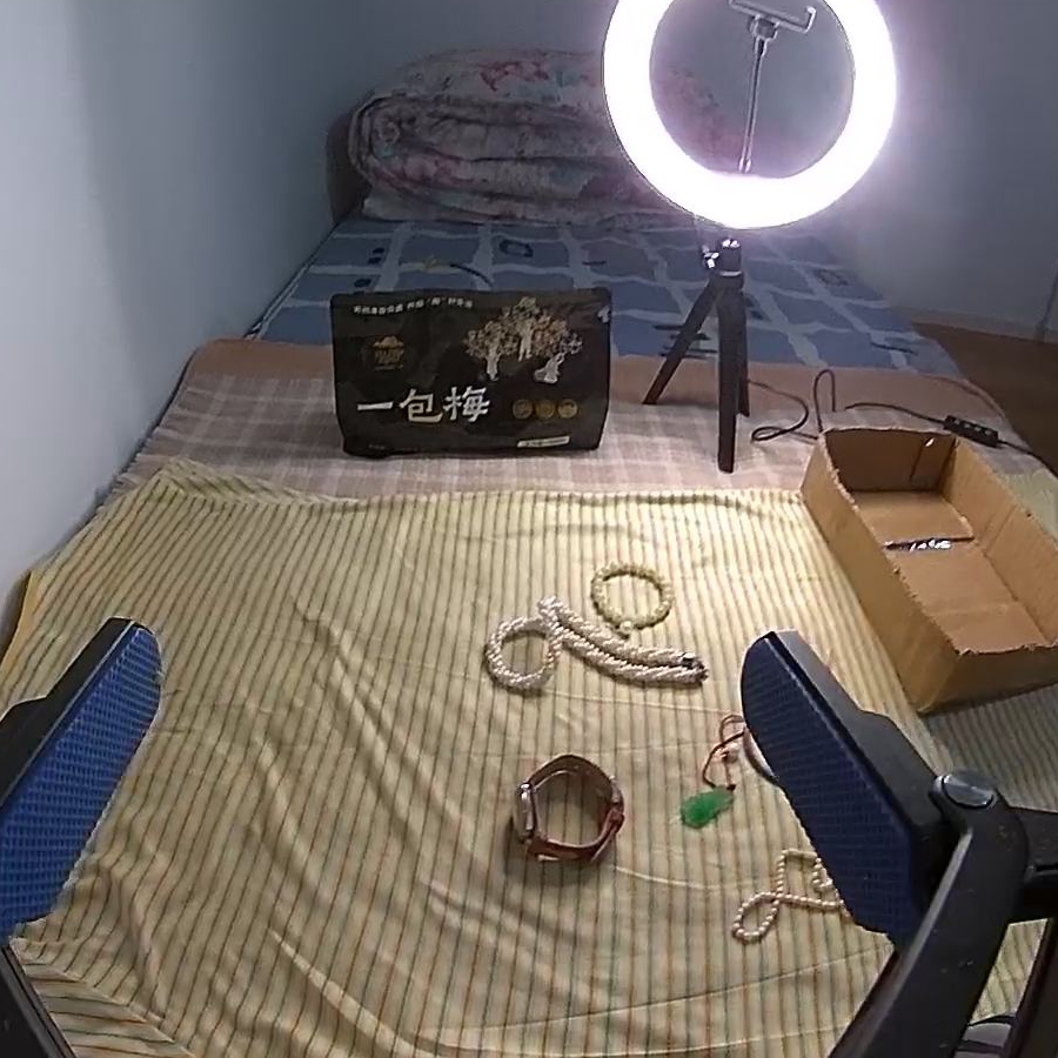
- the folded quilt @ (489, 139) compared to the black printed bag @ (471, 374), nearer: black printed bag
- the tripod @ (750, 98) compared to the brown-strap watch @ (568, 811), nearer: brown-strap watch
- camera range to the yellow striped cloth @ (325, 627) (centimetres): 45.9
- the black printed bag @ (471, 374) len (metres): 0.239
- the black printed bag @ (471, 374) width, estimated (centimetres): 14.2
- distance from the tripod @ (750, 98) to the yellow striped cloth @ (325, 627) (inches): 20.5
